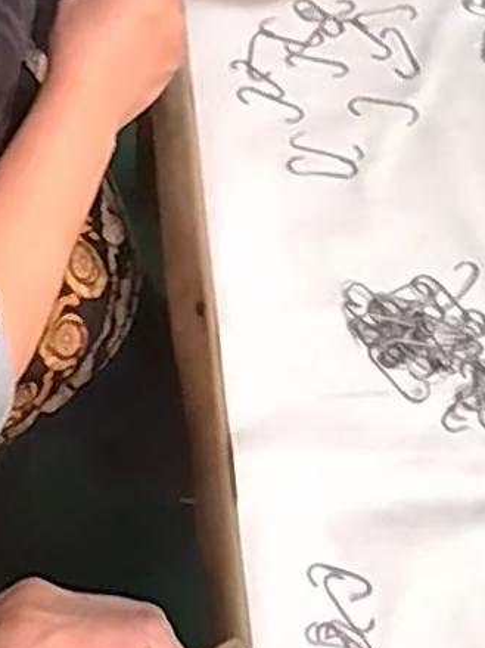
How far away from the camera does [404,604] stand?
0.47 metres

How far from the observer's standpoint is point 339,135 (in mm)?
599

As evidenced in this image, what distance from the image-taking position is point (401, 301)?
21.58 inches

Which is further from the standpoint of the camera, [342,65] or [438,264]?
[342,65]

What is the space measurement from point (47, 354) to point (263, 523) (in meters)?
0.20

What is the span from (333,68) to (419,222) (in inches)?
5.15

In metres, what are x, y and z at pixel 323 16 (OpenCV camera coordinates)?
(0.056, -0.216, 0.642)

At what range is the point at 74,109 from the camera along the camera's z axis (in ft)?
1.55

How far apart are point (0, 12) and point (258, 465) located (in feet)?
0.87

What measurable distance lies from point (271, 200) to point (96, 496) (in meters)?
0.48

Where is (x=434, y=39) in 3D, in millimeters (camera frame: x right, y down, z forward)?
(133, -199, 645)

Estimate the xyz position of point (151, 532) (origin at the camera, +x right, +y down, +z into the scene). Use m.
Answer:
(-0.092, 0.209, 0.896)

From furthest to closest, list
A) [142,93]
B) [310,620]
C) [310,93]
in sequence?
[310,93], [142,93], [310,620]

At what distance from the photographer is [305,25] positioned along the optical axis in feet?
2.09

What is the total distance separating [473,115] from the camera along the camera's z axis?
0.62 metres

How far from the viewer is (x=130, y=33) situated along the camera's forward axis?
48.9 cm

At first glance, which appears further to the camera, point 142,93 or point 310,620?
point 142,93

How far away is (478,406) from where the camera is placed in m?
0.52

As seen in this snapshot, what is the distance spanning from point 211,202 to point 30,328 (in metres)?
0.18

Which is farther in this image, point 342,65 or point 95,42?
point 342,65

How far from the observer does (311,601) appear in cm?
46.6

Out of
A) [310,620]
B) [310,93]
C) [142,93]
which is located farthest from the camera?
[310,93]

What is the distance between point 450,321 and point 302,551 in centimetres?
16.7
